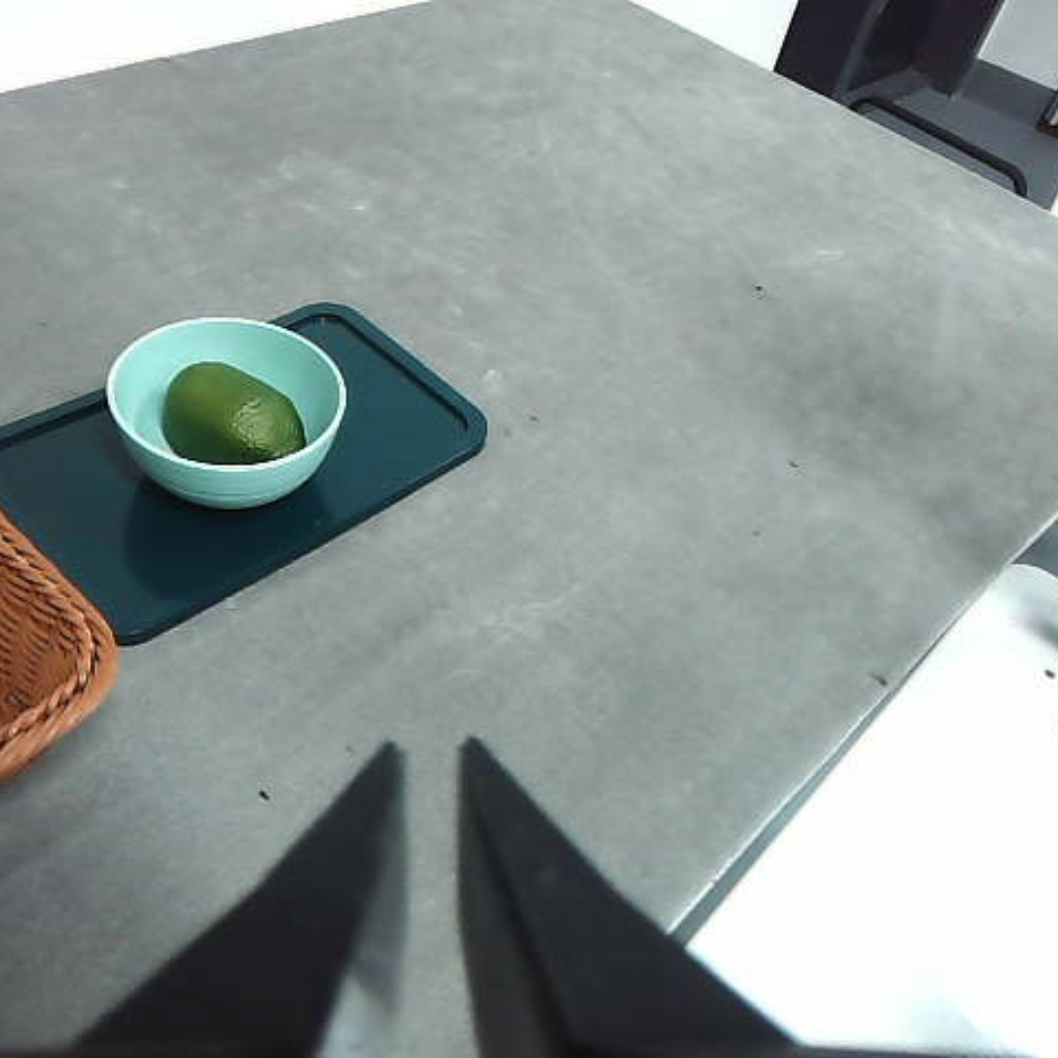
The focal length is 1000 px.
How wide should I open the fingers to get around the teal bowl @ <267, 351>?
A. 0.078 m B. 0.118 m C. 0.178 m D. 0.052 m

B.

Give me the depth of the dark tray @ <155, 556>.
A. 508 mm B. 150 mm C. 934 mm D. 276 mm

A.

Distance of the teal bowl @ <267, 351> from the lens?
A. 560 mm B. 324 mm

A.

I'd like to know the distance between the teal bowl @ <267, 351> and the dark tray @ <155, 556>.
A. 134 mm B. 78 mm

A.

